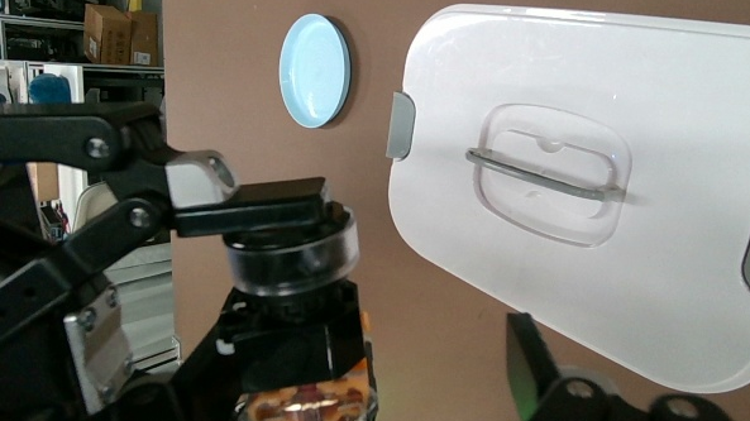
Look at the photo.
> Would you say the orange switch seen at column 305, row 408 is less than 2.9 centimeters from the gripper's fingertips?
no
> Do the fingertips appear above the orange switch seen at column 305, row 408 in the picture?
yes
